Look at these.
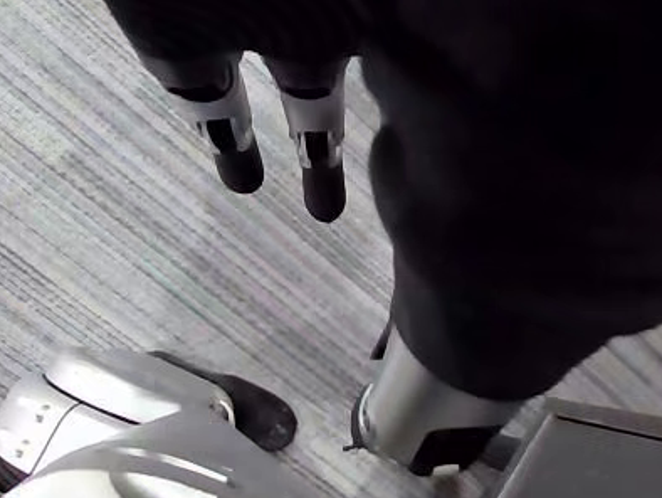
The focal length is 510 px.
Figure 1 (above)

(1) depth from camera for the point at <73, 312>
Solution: 56.9 cm
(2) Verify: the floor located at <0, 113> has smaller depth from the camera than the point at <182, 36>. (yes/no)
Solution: No
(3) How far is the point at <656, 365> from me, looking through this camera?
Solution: 66.6 cm
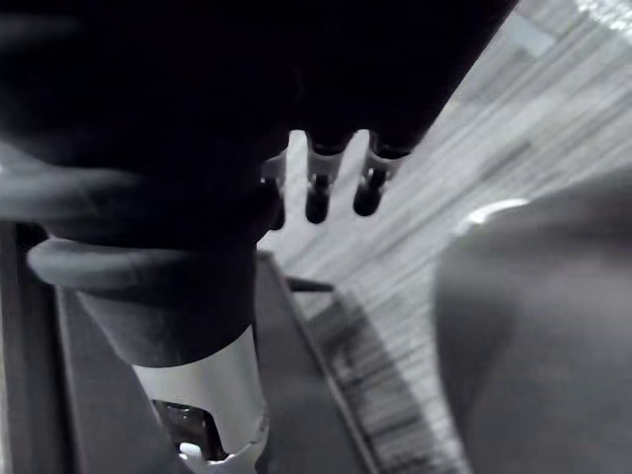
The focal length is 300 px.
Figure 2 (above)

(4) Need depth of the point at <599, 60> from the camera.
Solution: 46.1 cm
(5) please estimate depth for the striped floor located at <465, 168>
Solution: 57.6 cm
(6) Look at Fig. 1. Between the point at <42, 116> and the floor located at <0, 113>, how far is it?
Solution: 3.9 cm
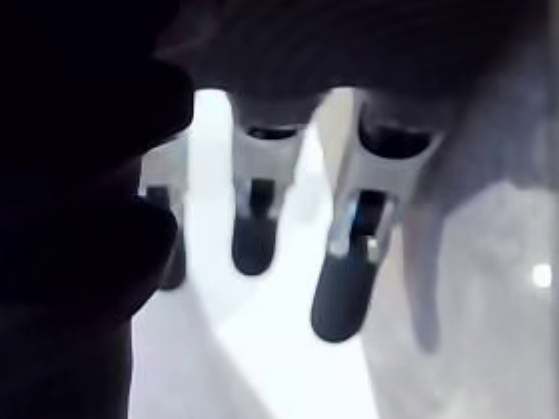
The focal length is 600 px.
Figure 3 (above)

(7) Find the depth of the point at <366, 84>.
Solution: 11.7 cm
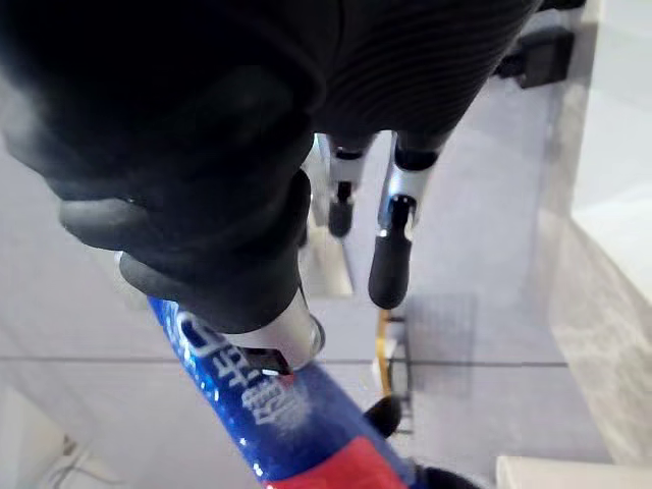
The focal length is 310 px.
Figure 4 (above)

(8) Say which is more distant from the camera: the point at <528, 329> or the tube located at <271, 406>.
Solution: The point at <528, 329>
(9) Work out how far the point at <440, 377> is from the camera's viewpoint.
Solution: 69.7 cm
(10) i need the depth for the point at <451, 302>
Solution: 57.9 cm
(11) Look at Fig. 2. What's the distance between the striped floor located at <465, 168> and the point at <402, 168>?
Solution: 12.5 cm
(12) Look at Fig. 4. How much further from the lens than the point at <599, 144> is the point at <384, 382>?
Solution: 26.7 cm
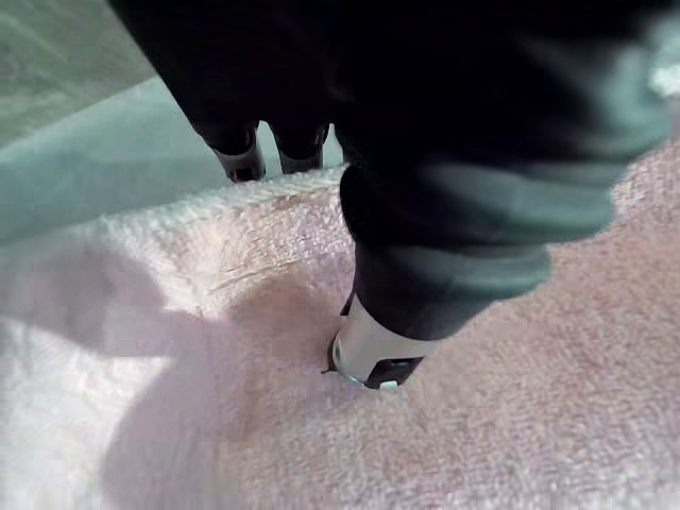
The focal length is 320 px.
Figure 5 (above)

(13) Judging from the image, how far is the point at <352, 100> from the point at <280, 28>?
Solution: 2.1 cm
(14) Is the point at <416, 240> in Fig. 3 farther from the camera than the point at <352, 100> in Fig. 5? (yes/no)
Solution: Yes
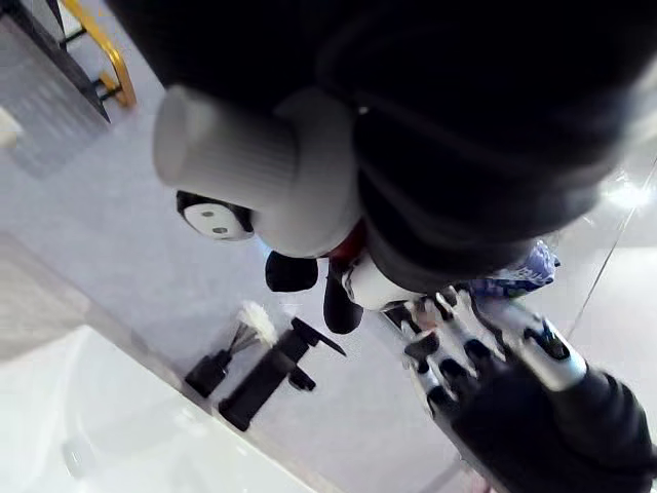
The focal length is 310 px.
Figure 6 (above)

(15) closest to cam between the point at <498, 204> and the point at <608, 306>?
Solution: The point at <498, 204>
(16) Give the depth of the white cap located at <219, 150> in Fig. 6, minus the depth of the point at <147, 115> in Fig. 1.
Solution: -54.6 cm
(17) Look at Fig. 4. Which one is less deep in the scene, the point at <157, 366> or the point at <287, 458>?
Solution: The point at <287, 458>
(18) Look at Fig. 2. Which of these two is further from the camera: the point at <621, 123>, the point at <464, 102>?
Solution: The point at <464, 102>
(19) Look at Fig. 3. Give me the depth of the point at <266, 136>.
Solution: 14.5 cm
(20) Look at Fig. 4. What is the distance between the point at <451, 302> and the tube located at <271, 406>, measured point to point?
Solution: 53.4 cm
